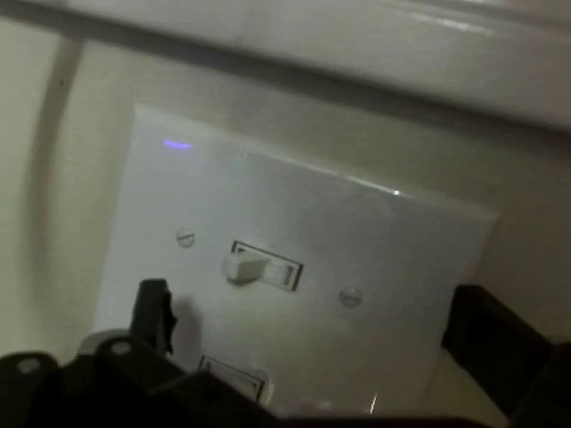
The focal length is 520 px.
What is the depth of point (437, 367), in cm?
16.4
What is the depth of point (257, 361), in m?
0.19
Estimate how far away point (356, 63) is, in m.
0.14
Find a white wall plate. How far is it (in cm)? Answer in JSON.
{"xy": [387, 242], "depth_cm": 16.2}
